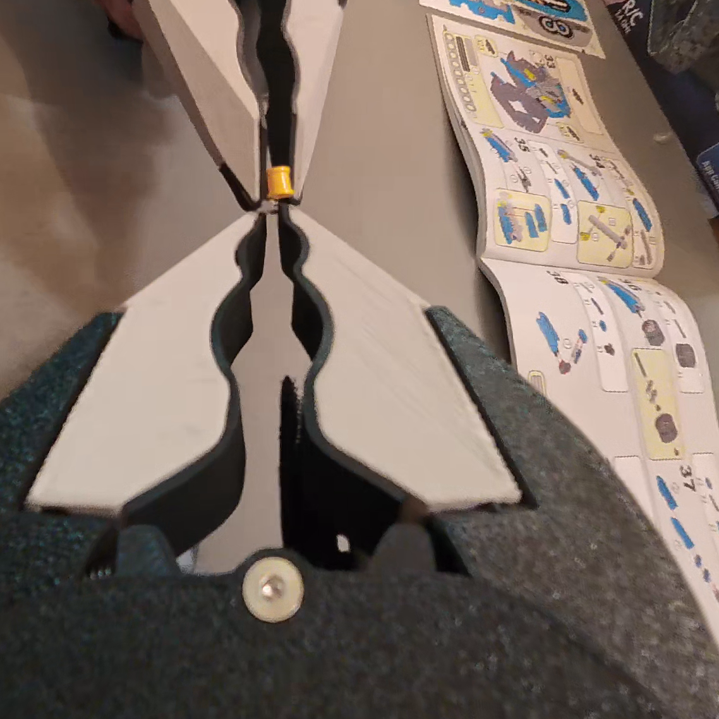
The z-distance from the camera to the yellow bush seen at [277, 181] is 0.137 metres.
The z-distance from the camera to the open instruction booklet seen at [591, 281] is 0.304 metres.
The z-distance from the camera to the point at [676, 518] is 0.293 metres.
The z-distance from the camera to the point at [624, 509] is 0.073 metres.
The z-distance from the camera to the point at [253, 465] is 0.203 metres.
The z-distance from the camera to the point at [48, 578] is 0.056 metres.
